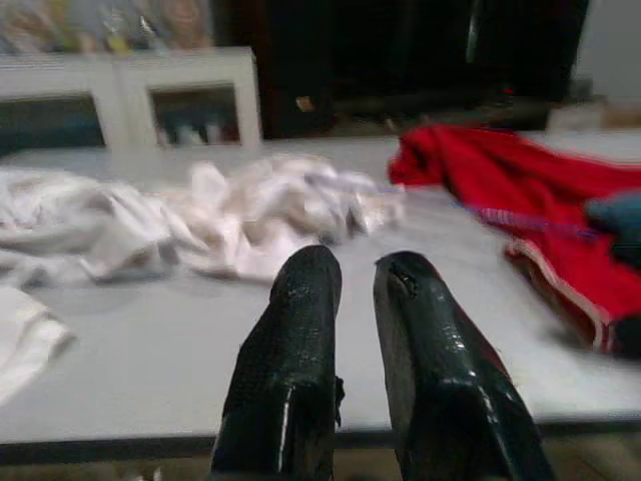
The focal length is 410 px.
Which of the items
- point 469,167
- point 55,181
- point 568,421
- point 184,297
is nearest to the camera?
point 568,421

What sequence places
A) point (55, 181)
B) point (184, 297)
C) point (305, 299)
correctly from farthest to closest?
point (55, 181) > point (184, 297) > point (305, 299)

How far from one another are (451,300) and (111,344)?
26.1cm

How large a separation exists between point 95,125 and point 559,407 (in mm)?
1227

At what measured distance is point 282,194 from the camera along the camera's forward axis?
0.351 m

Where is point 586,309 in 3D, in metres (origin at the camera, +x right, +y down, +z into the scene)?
(0.168, 0.045, 0.258)

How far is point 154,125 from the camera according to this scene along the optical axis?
1.168 m

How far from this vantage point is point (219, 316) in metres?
0.293

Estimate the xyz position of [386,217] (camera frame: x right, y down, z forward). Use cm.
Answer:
(6.6, -2.2, 43.4)

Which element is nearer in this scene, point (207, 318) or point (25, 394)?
point (25, 394)

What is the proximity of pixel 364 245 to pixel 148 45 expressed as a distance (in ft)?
3.368

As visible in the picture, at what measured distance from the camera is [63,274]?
338mm

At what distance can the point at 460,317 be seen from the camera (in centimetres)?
6.9

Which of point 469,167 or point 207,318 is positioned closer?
point 207,318

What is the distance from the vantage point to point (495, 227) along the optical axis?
1.396 ft

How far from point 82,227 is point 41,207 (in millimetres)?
45

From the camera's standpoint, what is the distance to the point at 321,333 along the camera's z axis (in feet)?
0.216

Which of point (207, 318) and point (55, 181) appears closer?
point (207, 318)

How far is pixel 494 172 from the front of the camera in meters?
0.502

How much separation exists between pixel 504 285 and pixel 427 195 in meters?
0.229

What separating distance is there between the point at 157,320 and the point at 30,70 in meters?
0.997

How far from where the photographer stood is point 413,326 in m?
0.068

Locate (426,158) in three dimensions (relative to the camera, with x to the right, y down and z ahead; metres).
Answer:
(0.150, -0.117, 0.595)
